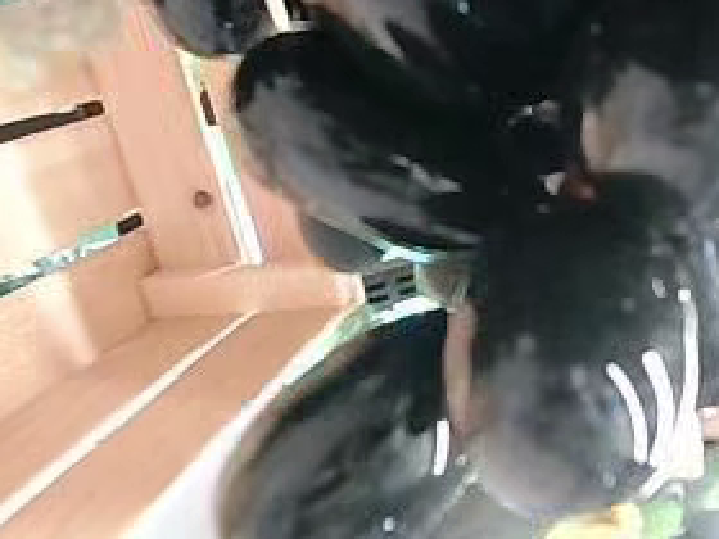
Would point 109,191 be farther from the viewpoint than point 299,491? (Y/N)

Y

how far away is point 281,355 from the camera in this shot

0.481 metres

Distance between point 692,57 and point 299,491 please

0.055 metres

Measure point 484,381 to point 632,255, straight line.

0.018 metres

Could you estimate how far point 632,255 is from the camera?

0.069 metres

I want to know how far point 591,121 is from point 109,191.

0.517 metres

